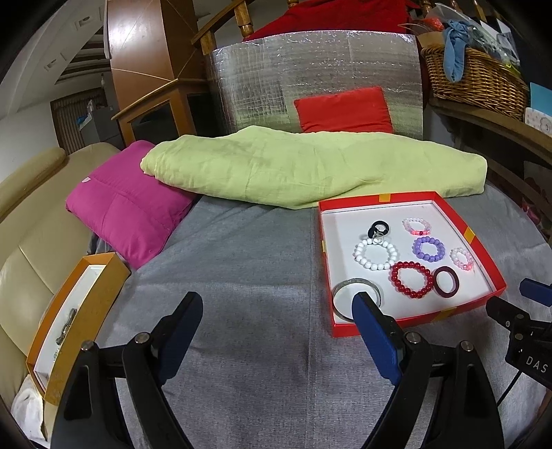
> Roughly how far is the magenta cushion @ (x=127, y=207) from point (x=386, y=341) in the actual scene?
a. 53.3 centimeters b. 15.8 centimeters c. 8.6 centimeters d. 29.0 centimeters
a
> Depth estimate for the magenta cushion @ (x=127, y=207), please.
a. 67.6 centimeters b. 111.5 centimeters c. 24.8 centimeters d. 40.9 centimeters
d
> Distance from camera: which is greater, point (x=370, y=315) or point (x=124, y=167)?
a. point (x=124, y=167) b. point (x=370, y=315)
a
